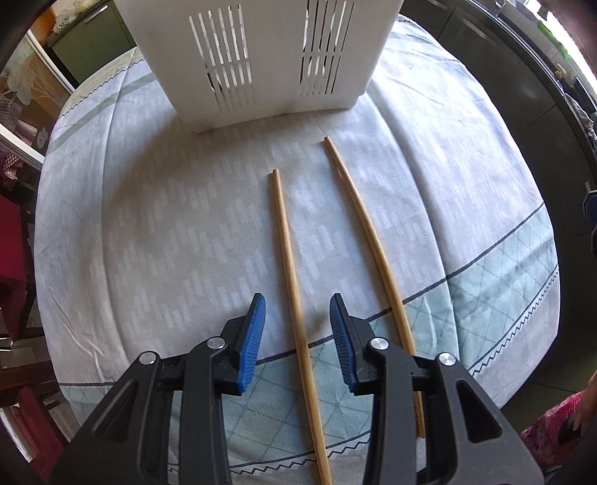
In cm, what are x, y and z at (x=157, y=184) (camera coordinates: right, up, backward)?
(-10.1, 4.3, -14.0)

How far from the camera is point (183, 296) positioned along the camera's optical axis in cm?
12.9

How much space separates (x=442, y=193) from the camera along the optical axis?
148 millimetres

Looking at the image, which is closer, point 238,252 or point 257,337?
point 257,337

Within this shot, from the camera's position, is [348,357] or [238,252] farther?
[238,252]

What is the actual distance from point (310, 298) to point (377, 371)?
6.9 cm

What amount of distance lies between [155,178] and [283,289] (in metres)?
0.12

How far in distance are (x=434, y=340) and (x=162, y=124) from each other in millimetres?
269

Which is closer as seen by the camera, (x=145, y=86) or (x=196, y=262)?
(x=196, y=262)

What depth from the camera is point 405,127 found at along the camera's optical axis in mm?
157

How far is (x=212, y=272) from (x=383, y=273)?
0.10m

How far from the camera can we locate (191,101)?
113mm

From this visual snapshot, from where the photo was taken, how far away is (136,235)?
134 mm

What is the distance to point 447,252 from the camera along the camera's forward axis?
0.461 feet

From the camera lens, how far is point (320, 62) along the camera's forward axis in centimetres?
10.3

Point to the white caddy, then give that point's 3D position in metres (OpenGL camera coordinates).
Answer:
[261,56], at (-0.019, 0.101, -0.092)

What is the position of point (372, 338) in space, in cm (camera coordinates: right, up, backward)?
(2.9, -3.6, -7.8)

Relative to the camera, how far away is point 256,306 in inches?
4.28
